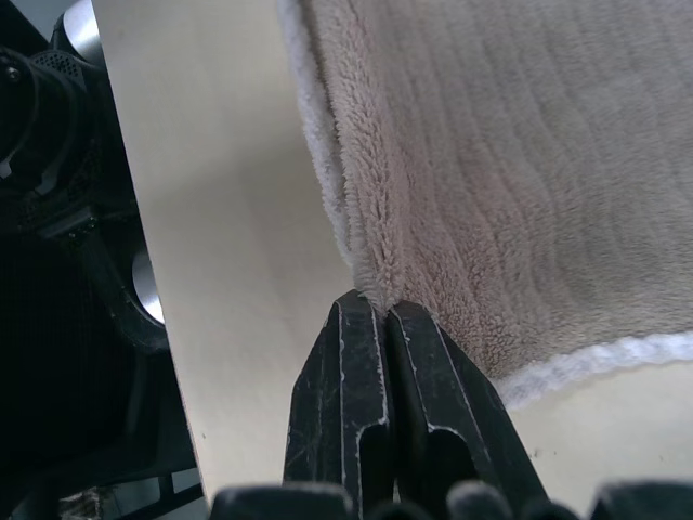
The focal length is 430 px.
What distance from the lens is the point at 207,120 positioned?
189 millimetres

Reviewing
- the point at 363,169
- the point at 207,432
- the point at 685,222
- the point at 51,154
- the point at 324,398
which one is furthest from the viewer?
the point at 51,154

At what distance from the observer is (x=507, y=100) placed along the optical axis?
0.124 m

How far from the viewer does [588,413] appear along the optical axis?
0.418 feet

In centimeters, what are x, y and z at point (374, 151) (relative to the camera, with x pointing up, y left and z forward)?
(2.3, -0.7, 9.0)

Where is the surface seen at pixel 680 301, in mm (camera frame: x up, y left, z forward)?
(-11, -87, 108)

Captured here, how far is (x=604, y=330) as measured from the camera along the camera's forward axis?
0.356 ft

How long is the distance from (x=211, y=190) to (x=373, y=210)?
4.57 inches

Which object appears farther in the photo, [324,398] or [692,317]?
[692,317]

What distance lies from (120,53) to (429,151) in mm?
172

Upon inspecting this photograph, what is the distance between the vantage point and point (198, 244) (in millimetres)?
180

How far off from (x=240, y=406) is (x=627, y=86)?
173 millimetres

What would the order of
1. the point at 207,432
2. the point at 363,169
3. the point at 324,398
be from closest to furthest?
the point at 324,398 < the point at 363,169 < the point at 207,432

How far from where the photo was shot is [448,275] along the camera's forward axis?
4.21 inches

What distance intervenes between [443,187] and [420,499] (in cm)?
7.9

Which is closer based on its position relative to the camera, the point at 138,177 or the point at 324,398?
the point at 324,398

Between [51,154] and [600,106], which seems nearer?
[600,106]

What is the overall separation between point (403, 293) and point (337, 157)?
31 mm

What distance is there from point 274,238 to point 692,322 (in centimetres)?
13.5

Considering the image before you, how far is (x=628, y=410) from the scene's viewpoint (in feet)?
0.416

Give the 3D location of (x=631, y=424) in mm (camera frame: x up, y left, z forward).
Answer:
(-50, -88, 127)

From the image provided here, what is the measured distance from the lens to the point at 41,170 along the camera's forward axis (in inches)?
10.55

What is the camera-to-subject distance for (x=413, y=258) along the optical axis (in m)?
0.106
